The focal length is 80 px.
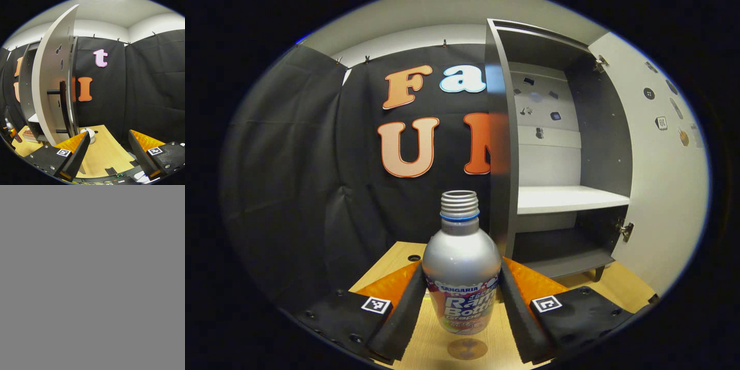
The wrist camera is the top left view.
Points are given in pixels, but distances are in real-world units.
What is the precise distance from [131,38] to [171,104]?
23.69 inches

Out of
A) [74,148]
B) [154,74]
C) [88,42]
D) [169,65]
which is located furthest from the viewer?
[88,42]

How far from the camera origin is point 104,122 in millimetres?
359

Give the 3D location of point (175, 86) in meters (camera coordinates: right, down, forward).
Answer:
(0.237, -0.023, 0.146)

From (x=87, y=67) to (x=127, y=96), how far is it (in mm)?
232

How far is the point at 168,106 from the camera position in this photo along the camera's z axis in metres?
0.17

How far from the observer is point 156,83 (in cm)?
21.5

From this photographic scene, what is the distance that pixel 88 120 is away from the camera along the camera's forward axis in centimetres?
35.0

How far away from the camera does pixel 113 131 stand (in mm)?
372

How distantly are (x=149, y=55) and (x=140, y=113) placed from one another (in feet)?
0.90

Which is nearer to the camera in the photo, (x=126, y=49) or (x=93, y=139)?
(x=93, y=139)

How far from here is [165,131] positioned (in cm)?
16.3

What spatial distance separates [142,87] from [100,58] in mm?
224

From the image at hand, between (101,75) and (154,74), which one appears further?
(101,75)

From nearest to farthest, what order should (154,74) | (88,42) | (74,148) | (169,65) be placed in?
1. (74,148)
2. (169,65)
3. (154,74)
4. (88,42)

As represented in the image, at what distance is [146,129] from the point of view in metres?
0.24

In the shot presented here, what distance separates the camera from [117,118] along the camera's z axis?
36.4 cm

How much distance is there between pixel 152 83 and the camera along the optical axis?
0.759 ft

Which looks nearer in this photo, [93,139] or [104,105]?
[93,139]

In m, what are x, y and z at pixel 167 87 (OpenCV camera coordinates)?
(0.228, -0.018, 0.173)

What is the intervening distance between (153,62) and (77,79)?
0.979 ft

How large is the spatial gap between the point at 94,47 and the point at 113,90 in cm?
23.7

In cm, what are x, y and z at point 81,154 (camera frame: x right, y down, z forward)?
(-1.9, 8.3, 7.2)
